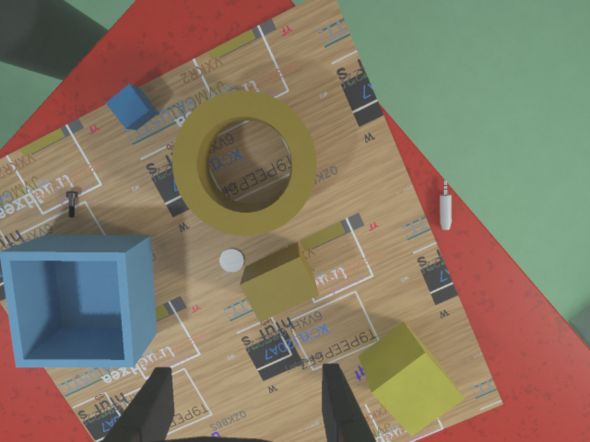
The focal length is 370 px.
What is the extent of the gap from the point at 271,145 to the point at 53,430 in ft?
1.243

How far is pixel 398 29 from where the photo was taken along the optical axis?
1186 millimetres

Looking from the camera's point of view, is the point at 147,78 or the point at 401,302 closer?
the point at 147,78

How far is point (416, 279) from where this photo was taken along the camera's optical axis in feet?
1.215

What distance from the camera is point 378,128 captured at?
341mm

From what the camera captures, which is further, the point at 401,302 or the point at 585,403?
the point at 585,403

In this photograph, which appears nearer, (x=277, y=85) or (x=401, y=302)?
(x=277, y=85)

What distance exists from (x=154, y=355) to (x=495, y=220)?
1272 millimetres

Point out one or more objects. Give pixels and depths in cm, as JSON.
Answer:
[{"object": "bolt", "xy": [72, 202], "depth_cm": 33.8}, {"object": "cube", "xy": [408, 379], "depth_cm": 32.6}, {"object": "bin", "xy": [80, 300], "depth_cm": 36.1}, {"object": "block", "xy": [278, 282], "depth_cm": 31.5}, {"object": "plug", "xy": [445, 208], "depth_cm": 35.0}, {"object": "coin", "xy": [231, 260], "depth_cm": 35.9}]

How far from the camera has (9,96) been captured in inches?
46.78

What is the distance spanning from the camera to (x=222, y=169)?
1.127ft

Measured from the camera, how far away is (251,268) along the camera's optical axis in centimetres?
34.6

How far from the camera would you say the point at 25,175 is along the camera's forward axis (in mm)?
339

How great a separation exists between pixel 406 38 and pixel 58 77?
105.8 cm

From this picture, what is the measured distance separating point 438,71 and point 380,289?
42.43 inches

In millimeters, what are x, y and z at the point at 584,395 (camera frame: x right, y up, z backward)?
(309, -186, -404)

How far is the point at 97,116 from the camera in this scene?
1.086 feet

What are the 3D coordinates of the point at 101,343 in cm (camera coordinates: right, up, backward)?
(-17.6, -11.2, -33.8)
